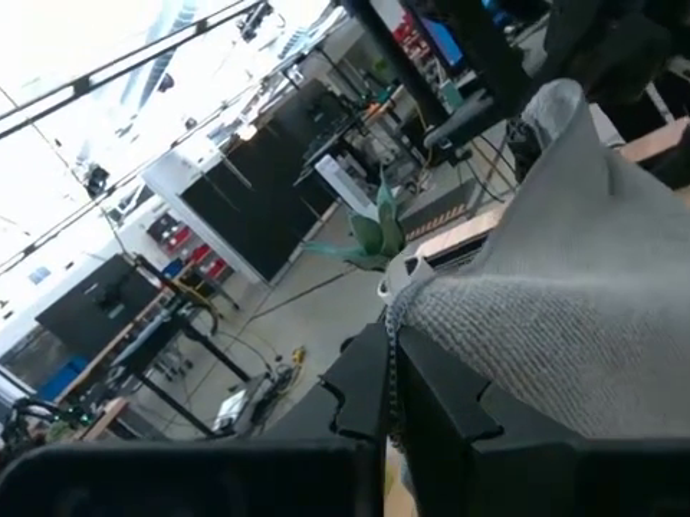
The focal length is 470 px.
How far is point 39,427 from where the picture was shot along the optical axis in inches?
116.93

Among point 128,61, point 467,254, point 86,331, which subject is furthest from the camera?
point 128,61

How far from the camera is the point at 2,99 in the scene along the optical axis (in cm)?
273.9

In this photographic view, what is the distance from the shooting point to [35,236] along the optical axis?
14.599 ft

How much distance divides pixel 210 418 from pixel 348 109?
2.922 m

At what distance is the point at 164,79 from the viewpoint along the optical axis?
15.385ft

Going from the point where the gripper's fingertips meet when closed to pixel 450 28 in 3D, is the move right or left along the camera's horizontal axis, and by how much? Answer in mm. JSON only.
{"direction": "right", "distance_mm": 121}

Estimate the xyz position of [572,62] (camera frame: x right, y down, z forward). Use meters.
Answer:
(0.134, -0.115, 0.271)

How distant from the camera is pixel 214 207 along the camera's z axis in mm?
5027

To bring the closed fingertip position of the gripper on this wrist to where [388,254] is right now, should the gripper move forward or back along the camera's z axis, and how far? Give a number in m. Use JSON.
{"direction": "forward", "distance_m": 0.640}

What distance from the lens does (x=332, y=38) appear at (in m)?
4.869

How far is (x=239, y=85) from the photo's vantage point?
193.77 inches

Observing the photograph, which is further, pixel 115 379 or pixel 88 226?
pixel 88 226

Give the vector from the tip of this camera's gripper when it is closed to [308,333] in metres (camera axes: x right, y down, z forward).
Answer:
(-0.300, 0.577, 3.575)

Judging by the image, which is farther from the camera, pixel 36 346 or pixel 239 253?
pixel 239 253

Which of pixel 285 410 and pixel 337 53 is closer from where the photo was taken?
pixel 285 410

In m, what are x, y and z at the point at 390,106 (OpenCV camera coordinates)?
(0.420, -1.407, 4.330)

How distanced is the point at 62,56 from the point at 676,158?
3.596 metres

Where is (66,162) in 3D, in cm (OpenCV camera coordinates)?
(-268.5, -92.2, 448.4)

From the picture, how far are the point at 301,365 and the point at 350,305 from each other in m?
0.570

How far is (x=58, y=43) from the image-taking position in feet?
9.977

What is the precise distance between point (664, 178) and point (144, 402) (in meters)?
3.456

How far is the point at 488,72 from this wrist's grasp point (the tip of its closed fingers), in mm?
564

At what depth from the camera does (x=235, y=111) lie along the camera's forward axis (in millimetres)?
4970

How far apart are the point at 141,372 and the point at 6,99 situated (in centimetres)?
185.6

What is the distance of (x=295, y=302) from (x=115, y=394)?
1.914m

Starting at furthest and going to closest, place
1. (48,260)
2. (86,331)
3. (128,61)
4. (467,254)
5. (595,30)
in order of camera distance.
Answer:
(48,260), (128,61), (86,331), (467,254), (595,30)
